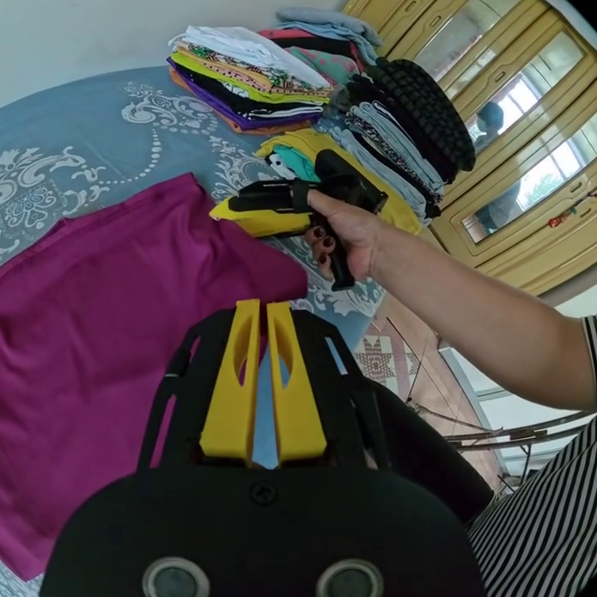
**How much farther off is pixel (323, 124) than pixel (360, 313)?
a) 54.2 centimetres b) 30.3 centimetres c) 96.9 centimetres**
a

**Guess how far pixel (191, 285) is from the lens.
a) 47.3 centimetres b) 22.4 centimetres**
a

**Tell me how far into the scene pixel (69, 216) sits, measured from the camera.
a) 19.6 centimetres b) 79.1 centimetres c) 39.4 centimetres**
c

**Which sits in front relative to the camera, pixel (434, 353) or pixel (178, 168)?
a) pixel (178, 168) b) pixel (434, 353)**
a

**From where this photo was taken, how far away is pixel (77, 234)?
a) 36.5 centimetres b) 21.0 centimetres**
a

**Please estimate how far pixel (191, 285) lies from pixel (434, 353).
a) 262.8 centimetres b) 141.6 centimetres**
a

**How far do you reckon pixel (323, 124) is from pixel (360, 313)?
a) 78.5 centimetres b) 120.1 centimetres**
b

